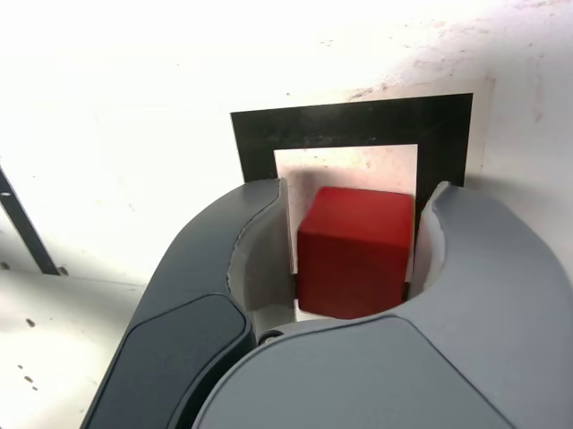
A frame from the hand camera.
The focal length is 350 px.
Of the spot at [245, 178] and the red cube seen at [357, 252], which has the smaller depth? the red cube seen at [357, 252]
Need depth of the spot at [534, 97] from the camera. about 121 mm
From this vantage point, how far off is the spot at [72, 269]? about 254 mm
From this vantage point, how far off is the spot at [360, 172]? about 153 mm
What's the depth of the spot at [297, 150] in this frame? about 156 mm
